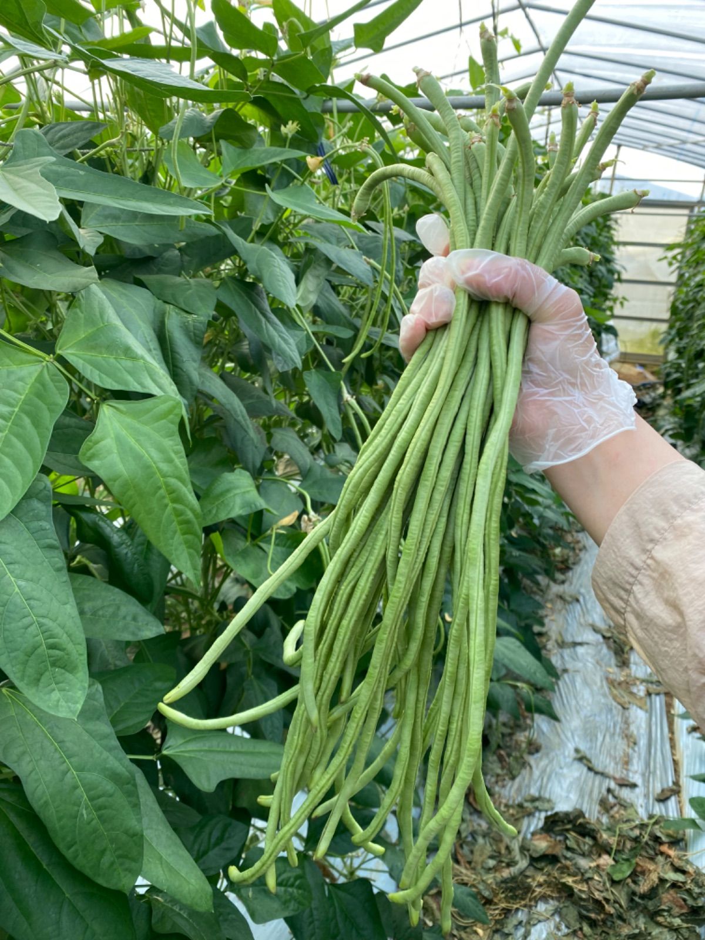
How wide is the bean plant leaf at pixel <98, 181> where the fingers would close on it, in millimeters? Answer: approximately 67 millimeters
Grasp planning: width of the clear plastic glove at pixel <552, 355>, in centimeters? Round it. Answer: approximately 11 centimeters
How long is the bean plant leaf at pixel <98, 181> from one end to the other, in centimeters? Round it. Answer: approximately 11 centimeters
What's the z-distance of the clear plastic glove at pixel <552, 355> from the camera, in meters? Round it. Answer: approximately 0.68 meters
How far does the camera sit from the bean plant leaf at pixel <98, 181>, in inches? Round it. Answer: approximately 24 inches
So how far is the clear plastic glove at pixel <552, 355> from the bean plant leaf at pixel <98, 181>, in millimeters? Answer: approximately 281 millimeters
